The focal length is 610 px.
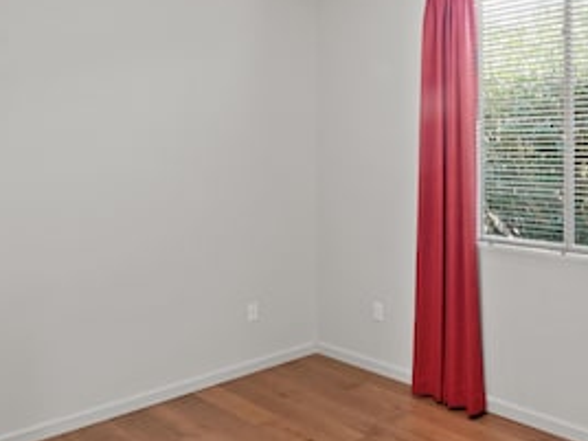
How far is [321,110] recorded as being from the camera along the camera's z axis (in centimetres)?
438

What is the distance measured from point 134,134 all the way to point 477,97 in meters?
1.95

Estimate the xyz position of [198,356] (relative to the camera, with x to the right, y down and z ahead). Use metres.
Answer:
(-0.53, 0.79, 4.04)

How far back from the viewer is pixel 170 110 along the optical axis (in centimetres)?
375

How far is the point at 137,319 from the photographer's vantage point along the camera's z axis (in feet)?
12.4

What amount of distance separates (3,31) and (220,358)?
88.2 inches

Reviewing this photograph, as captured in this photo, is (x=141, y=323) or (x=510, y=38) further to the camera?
(x=141, y=323)

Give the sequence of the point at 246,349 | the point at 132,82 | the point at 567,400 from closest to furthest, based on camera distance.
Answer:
the point at 567,400 → the point at 132,82 → the point at 246,349

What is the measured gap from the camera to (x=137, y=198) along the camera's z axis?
3694mm

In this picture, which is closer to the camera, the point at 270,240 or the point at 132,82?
the point at 132,82

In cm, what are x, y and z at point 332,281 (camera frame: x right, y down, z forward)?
(30, 41, 442)

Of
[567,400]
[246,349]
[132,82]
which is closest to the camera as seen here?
[567,400]

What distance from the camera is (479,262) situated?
132 inches

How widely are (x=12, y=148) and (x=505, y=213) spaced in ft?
8.35

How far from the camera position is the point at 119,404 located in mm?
3745

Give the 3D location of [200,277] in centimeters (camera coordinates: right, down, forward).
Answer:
(-53, 32, 399)

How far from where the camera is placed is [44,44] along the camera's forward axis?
329 centimetres

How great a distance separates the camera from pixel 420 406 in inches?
140

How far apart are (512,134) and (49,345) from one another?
2.63 metres

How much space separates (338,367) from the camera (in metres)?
4.25

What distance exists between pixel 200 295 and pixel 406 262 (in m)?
1.28

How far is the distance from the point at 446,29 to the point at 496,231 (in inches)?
46.3

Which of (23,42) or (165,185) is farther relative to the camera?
(165,185)
